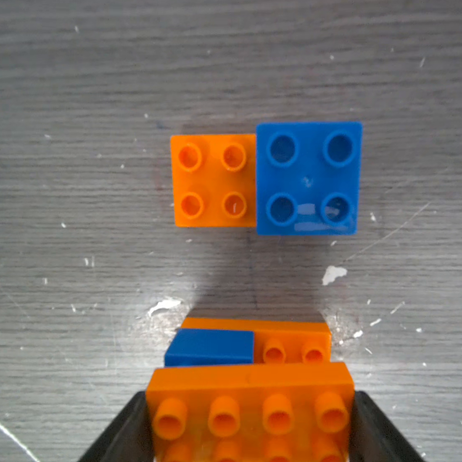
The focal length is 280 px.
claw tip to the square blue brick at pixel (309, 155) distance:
8 centimeters
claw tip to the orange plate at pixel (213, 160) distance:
8 centimeters
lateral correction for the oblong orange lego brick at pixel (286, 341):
right
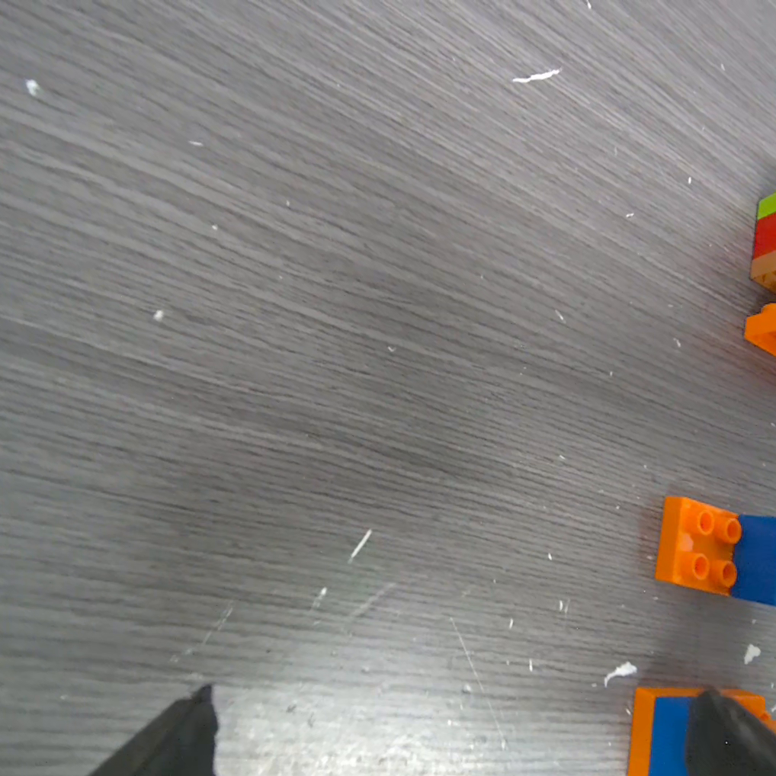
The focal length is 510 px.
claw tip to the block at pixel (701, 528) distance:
15 centimeters
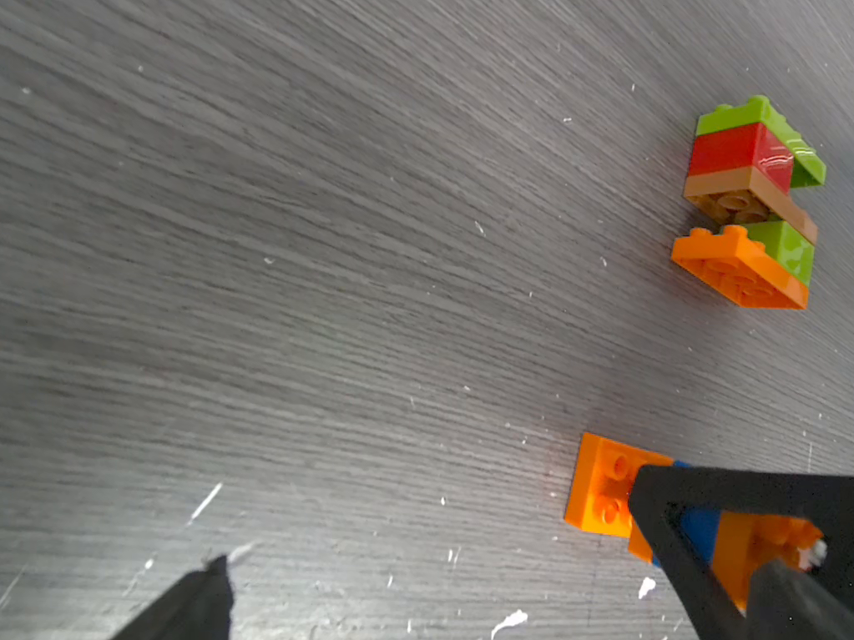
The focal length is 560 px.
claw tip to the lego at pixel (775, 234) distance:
21 centimeters
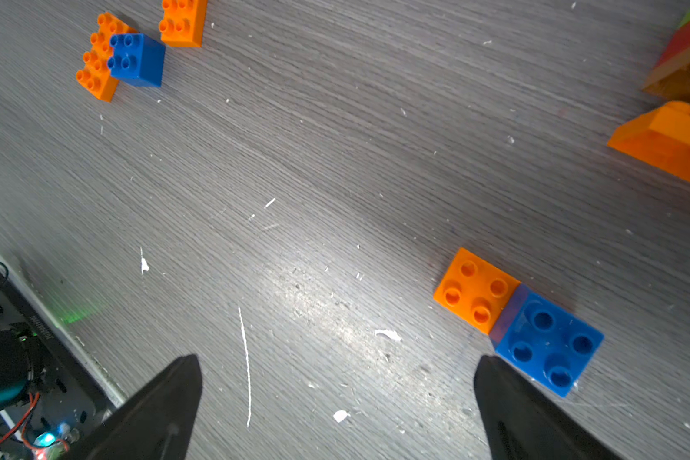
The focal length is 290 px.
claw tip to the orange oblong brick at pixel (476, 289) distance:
9 centimeters
